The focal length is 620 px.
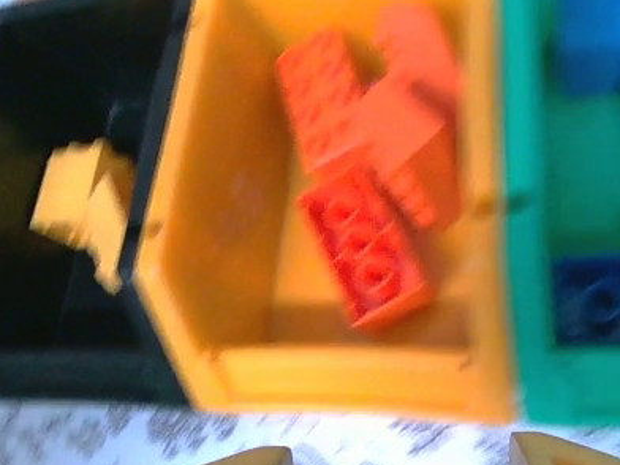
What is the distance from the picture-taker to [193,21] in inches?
9.81

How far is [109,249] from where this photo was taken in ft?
0.94

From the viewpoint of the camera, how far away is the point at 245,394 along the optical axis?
0.737 ft

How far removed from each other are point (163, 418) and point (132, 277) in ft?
0.32

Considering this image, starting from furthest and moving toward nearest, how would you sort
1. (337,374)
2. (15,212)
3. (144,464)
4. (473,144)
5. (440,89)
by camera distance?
(15,212), (144,464), (440,89), (337,374), (473,144)

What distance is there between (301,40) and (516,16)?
113 mm

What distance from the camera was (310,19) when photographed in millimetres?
265

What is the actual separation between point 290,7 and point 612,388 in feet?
0.63

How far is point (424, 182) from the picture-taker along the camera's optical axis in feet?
0.71

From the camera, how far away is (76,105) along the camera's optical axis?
0.34 m

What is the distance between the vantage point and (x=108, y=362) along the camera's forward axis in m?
0.25

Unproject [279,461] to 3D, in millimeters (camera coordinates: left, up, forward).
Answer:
(4, -31, 84)

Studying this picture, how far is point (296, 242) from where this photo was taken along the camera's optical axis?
0.923ft

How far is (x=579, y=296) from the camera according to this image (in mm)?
201

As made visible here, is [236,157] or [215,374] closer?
[215,374]

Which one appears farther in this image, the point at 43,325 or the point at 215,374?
the point at 43,325

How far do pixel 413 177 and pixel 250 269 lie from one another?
8.3 centimetres

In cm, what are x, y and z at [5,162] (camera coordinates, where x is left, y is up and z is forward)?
(14.1, 3.3, 30.5)

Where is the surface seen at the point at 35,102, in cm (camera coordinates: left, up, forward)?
(13.4, 6.4, 32.1)

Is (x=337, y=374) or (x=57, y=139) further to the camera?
(x=57, y=139)

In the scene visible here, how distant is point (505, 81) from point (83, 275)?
0.785 feet

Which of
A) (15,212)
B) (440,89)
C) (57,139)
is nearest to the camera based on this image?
(440,89)

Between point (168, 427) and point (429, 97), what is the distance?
18.2 cm
